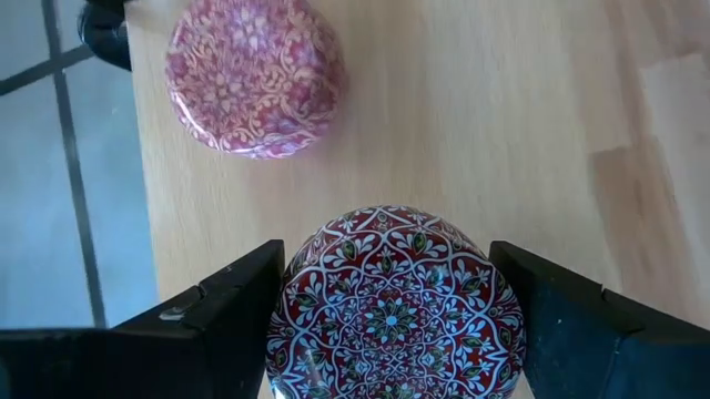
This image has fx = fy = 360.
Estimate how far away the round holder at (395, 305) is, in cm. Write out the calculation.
Physical span ≈ 5.7 cm
Edges: (277, 302), (518, 302)
Apparent span = 518 - 277 = 241 px
Depth = focal length × physical span / apparent span = 360 × 5.7 / 241 = 8.5 cm
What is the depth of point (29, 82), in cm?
157.2
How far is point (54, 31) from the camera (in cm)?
151.7
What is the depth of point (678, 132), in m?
0.237
